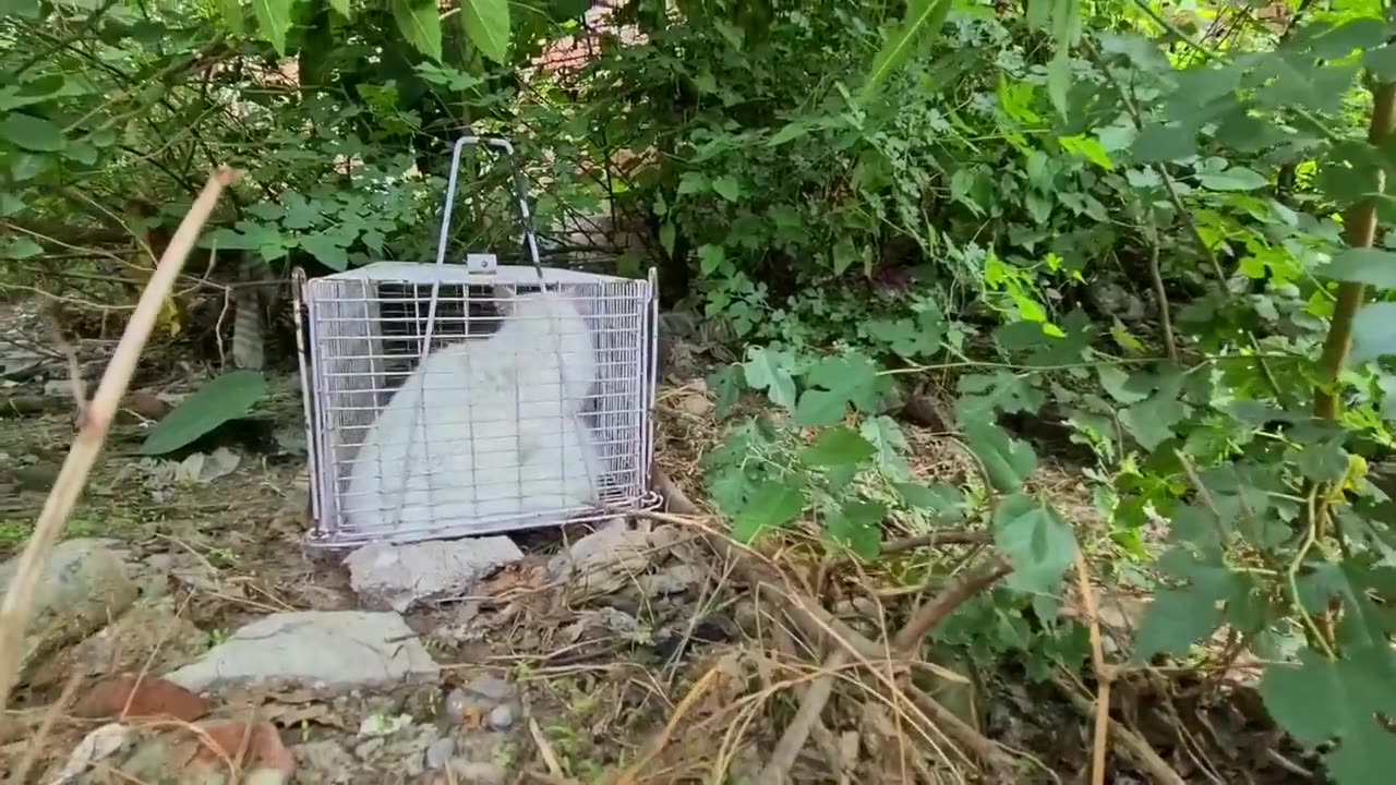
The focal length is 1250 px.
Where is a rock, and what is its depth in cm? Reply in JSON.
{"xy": [314, 652], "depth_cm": 124.0}
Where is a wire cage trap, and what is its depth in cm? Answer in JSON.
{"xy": [473, 391], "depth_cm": 151.6}
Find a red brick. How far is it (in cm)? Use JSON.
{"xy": [141, 700], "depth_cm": 113.8}
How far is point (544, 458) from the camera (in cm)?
154.3
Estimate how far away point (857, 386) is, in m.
1.05
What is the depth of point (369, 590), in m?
1.38
